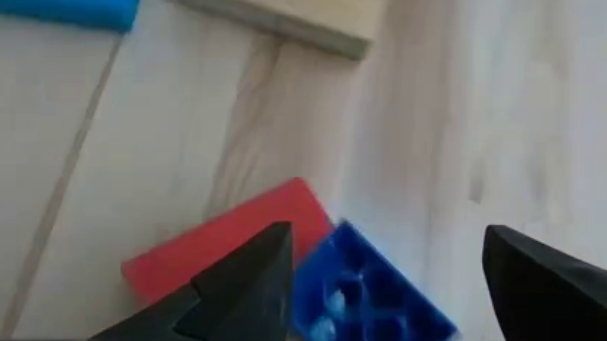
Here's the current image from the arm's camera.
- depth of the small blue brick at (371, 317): 13cm
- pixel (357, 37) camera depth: 17cm
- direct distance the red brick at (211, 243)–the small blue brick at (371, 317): 5cm
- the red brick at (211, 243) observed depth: 14cm
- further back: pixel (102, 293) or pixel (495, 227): Pixel (102, 293)
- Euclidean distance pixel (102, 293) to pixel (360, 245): 8cm
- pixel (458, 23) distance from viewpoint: 19cm
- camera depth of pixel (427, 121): 18cm
